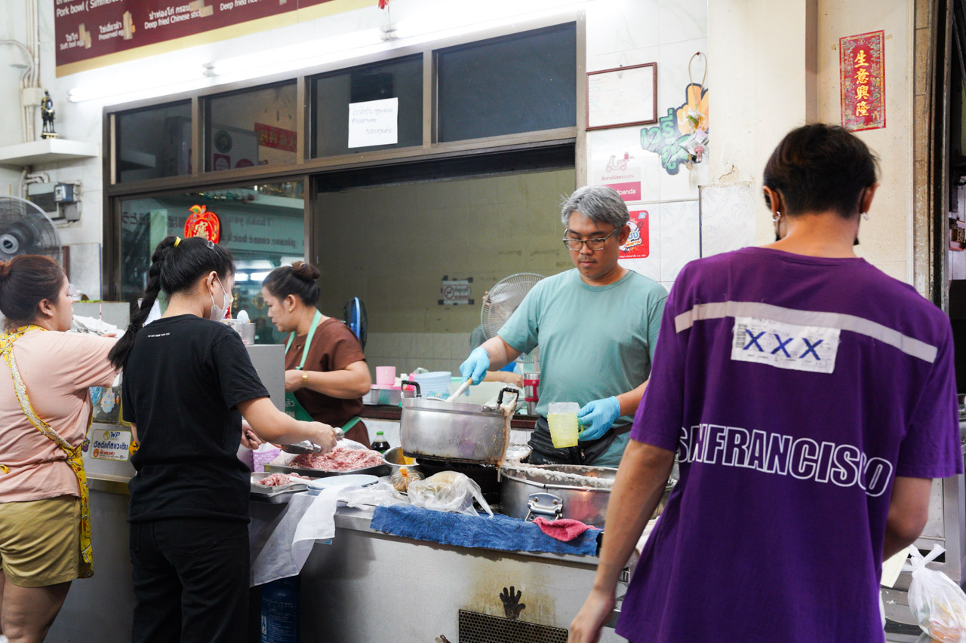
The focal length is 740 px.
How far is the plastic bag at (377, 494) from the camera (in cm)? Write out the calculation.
Opposite edges: (337, 499), (407, 496)
Physical size ≈ 22.7 cm
Size in the image = sqrt((407 - 337)^2 + (499 - 496)^2) = 70 px
Distance from the camera = focal length * physical size / size in the image = 740 * 22.7 / 70 = 240.0 cm
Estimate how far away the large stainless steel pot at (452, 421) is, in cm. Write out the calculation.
Opposite edges: (400, 427), (510, 428)
Physical size ≈ 32.7 cm
Size in the image = sqrt((510 - 400)^2 + (428 - 427)^2) = 110 px
Distance from the camera = focal length * physical size / size in the image = 740 * 32.7 / 110 = 220.0 cm
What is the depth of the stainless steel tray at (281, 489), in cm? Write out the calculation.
Opposite edges: (250, 479), (312, 480)
Physical size ≈ 20.9 cm
Size in the image = sqrt((312 - 250)^2 + (480 - 479)^2) = 62 px
Distance from the camera = focal length * physical size / size in the image = 740 * 20.9 / 62 = 249.5 cm
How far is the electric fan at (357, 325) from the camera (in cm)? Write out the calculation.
Opposite edges: (364, 302), (364, 350)
Physical size ≈ 30.7 cm
Size in the image = 350 - 302 = 48 px
Distance from the camera = focal length * physical size / size in the image = 740 * 30.7 / 48 = 473.3 cm
